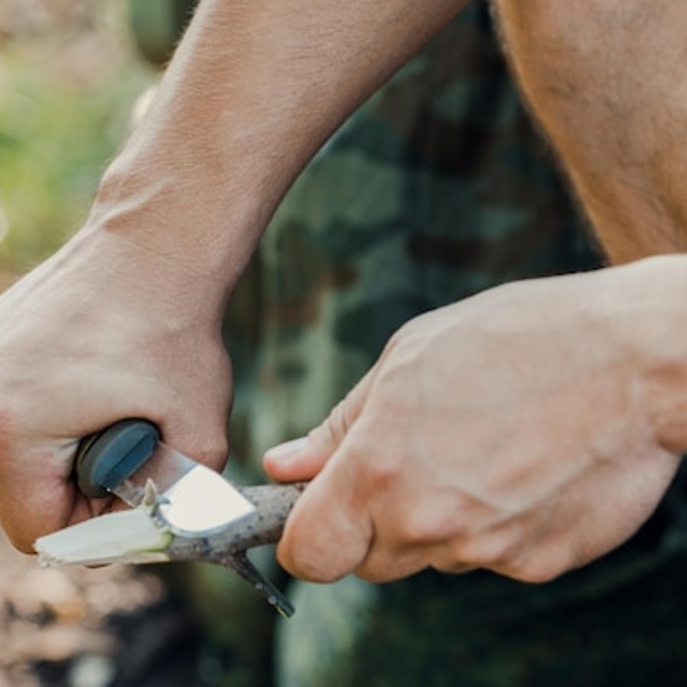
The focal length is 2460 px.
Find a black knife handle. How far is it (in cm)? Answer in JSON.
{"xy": [114, 455], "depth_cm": 73.0}
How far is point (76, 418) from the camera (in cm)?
74.0
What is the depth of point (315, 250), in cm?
97.5
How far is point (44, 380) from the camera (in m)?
0.74
